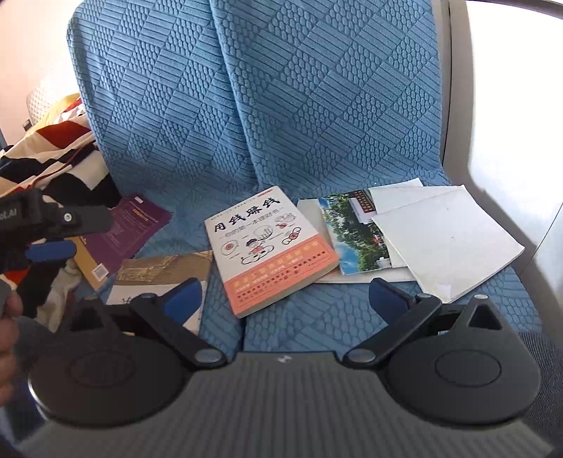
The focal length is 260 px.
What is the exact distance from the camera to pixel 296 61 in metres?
0.338

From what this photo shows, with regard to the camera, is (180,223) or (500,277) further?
(180,223)

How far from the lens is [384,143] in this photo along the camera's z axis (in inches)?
16.44

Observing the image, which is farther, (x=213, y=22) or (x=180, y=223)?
(x=180, y=223)

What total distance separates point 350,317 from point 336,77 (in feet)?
1.108

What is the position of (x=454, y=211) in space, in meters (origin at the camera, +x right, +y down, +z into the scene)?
(0.262, -0.019, 0.347)

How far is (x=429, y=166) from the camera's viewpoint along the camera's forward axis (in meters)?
0.431

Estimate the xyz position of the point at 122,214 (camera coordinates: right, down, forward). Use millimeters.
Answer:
(-350, -20, 477)

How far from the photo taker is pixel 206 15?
29.4cm

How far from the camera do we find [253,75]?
1.145 ft

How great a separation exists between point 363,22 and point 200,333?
1.598 ft

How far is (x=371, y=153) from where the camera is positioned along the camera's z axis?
43.1 centimetres

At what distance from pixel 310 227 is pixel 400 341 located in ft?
0.993

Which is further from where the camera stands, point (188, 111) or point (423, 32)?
point (188, 111)

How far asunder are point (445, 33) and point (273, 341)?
0.602 meters

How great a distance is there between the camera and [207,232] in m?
0.414

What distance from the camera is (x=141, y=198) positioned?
20.19 inches

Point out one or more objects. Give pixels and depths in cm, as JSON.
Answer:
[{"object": "sofa", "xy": [317, 106], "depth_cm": 38.3}]
